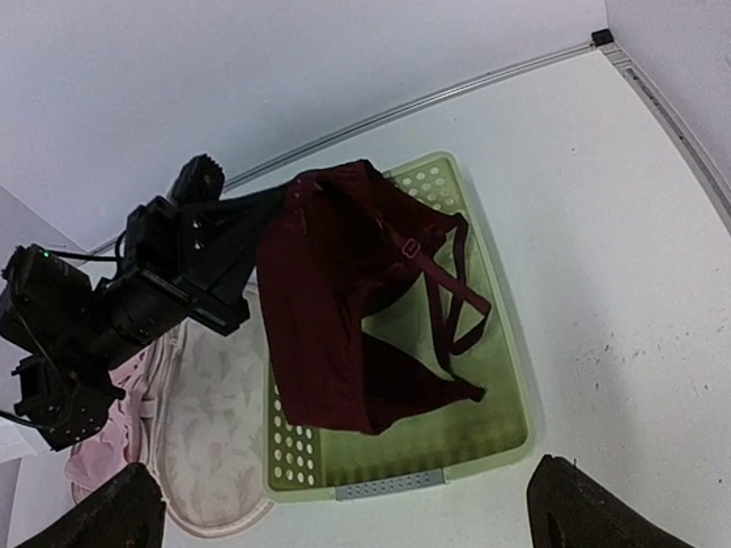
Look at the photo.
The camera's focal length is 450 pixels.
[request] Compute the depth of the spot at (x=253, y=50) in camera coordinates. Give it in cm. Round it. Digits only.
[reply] 58
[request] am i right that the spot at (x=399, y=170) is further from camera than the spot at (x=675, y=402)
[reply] yes
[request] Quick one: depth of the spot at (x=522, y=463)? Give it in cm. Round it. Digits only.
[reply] 32
